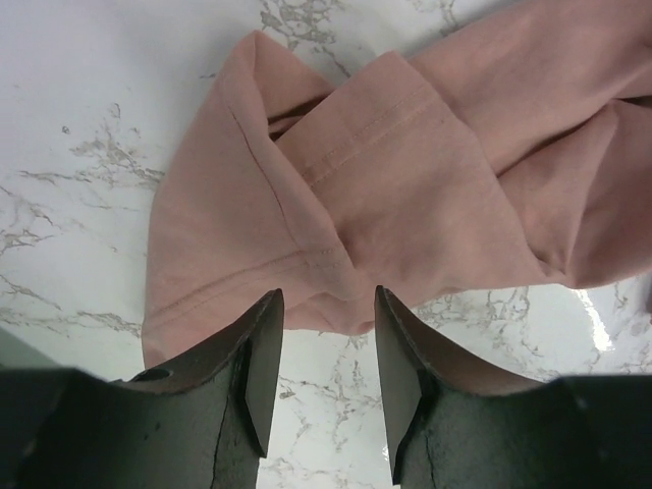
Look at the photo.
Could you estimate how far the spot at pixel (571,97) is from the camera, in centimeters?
16.4

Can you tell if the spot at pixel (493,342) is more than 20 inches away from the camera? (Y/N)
N.

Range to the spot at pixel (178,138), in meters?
0.188

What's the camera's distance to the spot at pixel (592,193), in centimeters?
19.3

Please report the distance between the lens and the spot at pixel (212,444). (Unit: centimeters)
6.3

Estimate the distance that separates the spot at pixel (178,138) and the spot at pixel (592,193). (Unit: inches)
7.9

